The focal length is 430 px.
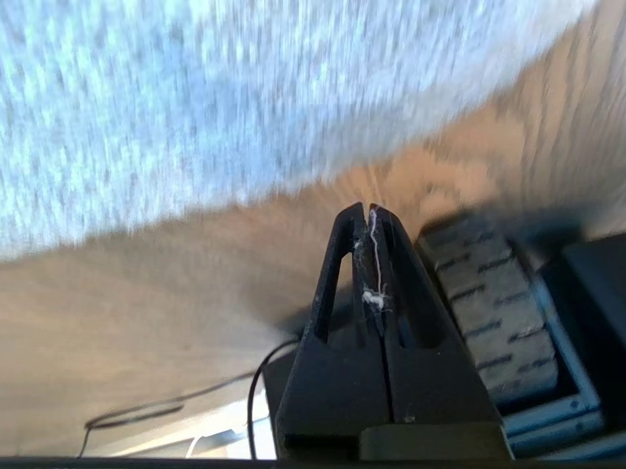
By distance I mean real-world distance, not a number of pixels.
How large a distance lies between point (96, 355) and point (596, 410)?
42.1 centimetres

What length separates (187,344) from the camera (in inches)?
18.35

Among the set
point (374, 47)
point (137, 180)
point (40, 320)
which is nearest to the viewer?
point (374, 47)

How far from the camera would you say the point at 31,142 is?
0.488 feet

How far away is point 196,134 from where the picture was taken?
0.544 feet

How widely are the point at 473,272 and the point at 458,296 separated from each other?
0.02 meters

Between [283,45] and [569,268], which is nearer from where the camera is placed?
[283,45]

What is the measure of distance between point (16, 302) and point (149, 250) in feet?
0.33

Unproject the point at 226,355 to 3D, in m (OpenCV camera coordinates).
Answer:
(-0.114, 0.161, 0.568)

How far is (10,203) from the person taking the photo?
0.581 feet

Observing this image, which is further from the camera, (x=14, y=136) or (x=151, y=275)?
(x=151, y=275)

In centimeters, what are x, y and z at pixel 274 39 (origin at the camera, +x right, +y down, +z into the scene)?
(-1.2, -6.0, 13.3)

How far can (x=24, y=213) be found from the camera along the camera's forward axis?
7.29 inches

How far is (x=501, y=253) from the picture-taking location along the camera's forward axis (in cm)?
27.7

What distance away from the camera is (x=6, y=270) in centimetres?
23.1

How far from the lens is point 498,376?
10.03 inches

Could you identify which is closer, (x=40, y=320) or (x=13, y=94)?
(x=13, y=94)

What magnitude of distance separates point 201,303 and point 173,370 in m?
0.26

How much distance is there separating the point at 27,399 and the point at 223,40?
53.2cm

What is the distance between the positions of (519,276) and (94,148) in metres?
0.24

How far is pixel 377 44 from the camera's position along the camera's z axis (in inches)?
5.86

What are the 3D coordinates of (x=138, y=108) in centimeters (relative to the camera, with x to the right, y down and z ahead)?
(-5.8, -4.2, 14.5)

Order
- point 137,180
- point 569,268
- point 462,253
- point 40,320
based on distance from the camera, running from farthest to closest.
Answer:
point 569,268 → point 40,320 → point 462,253 → point 137,180
